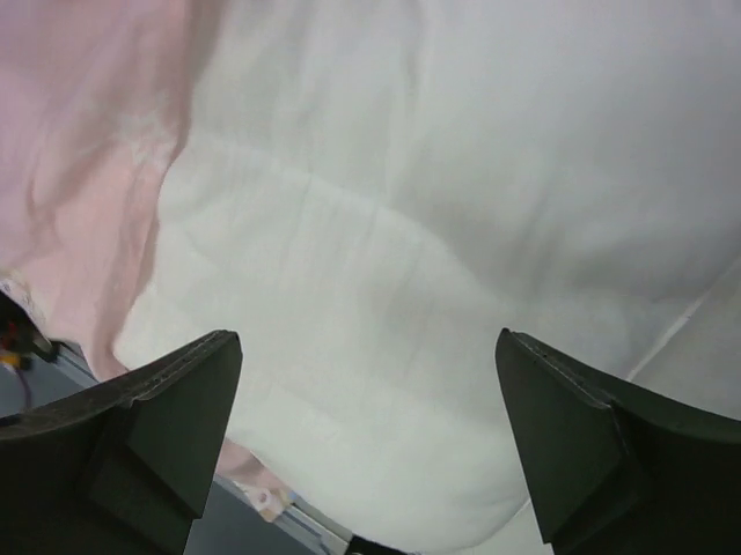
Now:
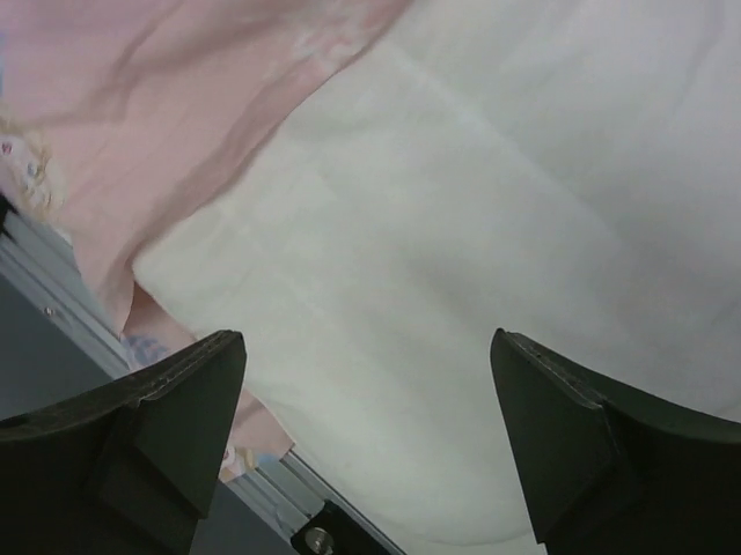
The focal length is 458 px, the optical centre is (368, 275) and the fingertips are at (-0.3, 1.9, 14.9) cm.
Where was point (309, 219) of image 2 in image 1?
[208, 286]
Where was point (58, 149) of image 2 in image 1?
[33, 280]
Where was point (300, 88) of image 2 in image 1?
[151, 186]
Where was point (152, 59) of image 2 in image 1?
[49, 197]
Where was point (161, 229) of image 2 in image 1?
[119, 321]
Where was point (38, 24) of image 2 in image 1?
out of view
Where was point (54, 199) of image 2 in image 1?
[45, 318]
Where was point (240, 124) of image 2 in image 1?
[127, 226]
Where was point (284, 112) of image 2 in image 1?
[151, 208]
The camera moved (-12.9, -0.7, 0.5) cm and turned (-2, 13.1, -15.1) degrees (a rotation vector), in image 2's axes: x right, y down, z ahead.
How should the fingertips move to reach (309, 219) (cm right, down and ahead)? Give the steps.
In image 1: (208, 286)
Lens distortion: small
Without the rotation = (208, 286) rotated by (2, -13.1, 15.1) degrees = (84, 209)
Disparity in x = 84 − 309 = -225 px
Pixels from centre = 84 − 368 = -284 px
Depth = (focal length × move right − pixels from centre × move ahead) ÷ disparity = (458 × (-12.9) − (-284) × 0.5) ÷ (-225) = (-5908.2 − (-142)) ÷ (-225) = -5766.2 ÷ (-225) = 25.6 cm
Right of the camera = (x − centre x) × depth ÷ focal length = (309 − 368) × 25.6 ÷ 458 = -3.3 cm
Down from the camera = (y − centre y) × depth ÷ focal length = (219 − 275) × 25.6 ÷ 458 = -3.1 cm
From the fingertips = (right, down, depth) − fingertips = (-3.3, -3.1, 25.6) − (-0.3, 1.9, 14.9) = (-3.0, -5.0, 10.7) cm
Between the fingers? no
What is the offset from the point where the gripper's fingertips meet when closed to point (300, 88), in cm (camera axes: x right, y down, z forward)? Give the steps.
In image 1: (151, 186)
Lens distortion: small
Without the rotation = (151, 186) rotated by (2, -13.1, 15.1) degrees = (43, 78)
Disparity in x = 43 − 300 = -257 px
Pixels from centre = 43 − 368 = -325 px
Depth = (focal length × move right − pixels from centre × move ahead) ÷ disparity = (458 × (-12.9) − (-325) × 0.5) ÷ (-257) = (-5908.2 − (-162.5)) ÷ (-257) = -5745.7 ÷ (-257) = 22.4 cm
Right of the camera ≈ -3.3 cm
Down from the camera ≈ -9.3 cm
From the fingertips = (right, down, depth) − fingertips = (-3.3, -9.3, 22.4) − (-0.3, 1.9, 14.9) = (-3.0, -11.2, 7.5) cm
Between the fingers? no
